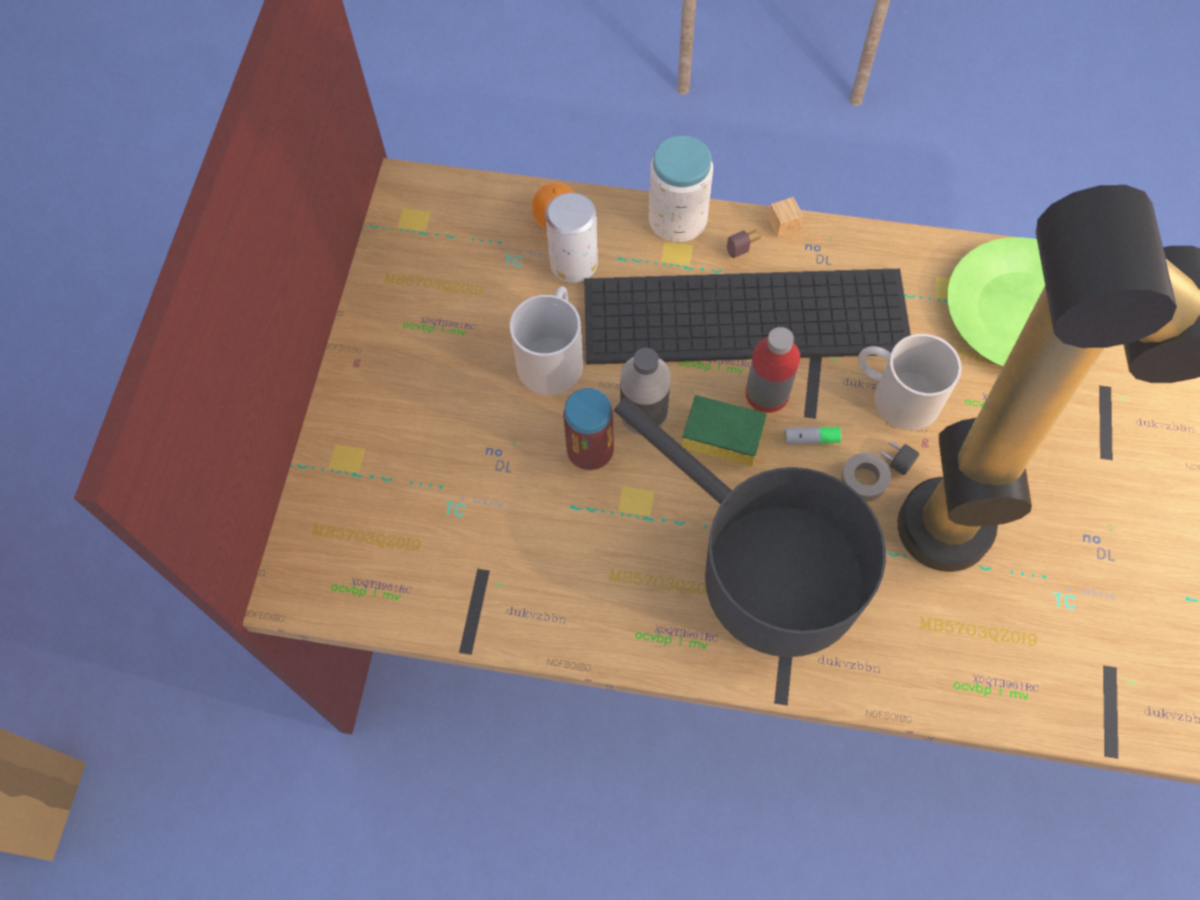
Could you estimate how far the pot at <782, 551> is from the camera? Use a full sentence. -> The distance between the lens and the pot at <782, 551> is 1.42 metres.
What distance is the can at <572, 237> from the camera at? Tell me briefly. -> The depth of the can at <572, 237> is 1.49 metres.
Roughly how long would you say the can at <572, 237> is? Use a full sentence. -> The estimate for the length of the can at <572, 237> is 0.13 metres.
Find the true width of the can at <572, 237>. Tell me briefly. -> In reality, the can at <572, 237> is 0.06 metres wide.
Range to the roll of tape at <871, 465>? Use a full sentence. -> Relative to the camera, the roll of tape at <871, 465> sits at a depth of 1.46 metres.
